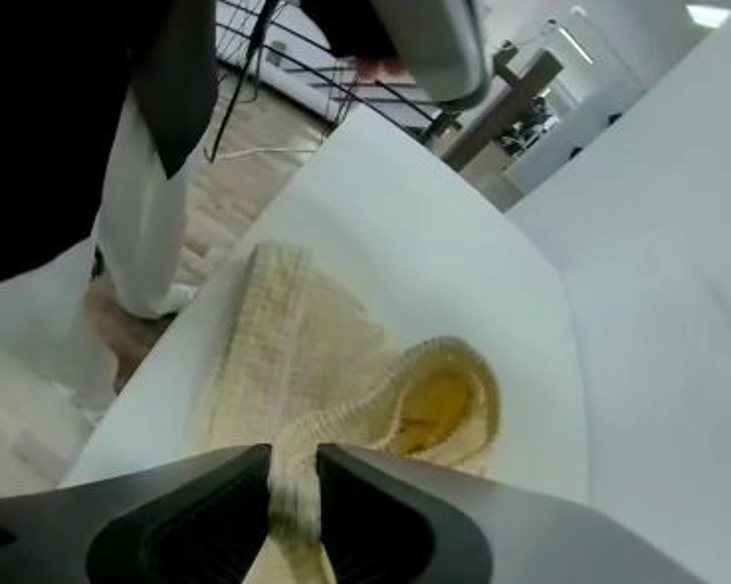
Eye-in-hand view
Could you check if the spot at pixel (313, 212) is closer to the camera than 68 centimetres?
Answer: Yes.
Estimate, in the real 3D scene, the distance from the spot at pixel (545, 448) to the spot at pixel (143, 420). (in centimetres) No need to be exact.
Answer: 43 centimetres.
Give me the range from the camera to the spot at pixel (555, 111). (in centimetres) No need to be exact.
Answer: 371 centimetres.
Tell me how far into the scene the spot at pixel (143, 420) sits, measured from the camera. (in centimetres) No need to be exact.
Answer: 13 centimetres.
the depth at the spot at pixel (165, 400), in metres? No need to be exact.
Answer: 0.14 metres.
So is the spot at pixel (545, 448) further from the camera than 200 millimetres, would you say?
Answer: Yes.
